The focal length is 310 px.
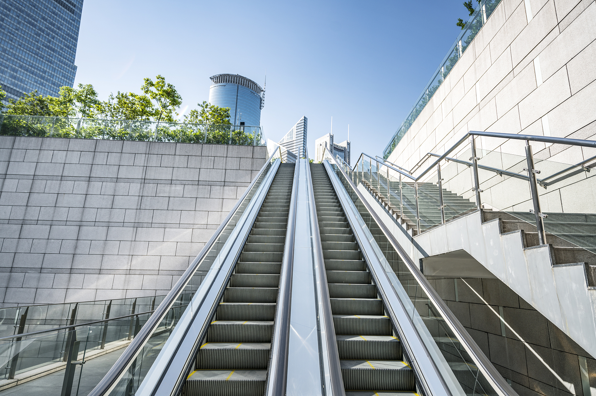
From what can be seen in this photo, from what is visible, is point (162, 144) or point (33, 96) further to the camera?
point (33, 96)

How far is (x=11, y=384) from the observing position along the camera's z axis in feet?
13.7

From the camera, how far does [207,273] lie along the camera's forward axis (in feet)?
12.9

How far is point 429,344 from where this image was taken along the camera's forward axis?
2.89 m

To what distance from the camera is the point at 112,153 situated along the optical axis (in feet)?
33.6

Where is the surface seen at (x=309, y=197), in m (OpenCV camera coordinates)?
(0.28, -0.02, 7.48)

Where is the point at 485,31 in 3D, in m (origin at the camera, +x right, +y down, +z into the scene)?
(4.65, -4.13, 7.78)

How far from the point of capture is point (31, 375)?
420 cm

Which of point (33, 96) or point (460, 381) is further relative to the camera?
point (33, 96)

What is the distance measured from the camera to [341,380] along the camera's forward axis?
7.44 feet

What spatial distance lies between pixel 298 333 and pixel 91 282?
8588mm

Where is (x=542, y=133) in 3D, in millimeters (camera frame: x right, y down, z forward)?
(4336, -1142, 5559)

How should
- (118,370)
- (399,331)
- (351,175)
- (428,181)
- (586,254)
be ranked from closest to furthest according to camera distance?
1. (118,370)
2. (586,254)
3. (399,331)
4. (428,181)
5. (351,175)

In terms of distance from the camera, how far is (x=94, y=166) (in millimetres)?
10102

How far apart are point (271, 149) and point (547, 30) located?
29.4 ft

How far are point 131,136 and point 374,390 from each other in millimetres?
10551

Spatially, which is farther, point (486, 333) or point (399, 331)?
point (486, 333)

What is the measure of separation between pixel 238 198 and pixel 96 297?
16.1 feet

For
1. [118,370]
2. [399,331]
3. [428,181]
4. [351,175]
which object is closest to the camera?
[118,370]

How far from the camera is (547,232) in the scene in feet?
8.98

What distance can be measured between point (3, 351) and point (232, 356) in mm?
3295

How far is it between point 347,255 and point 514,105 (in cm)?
467

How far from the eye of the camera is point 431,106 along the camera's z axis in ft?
35.4
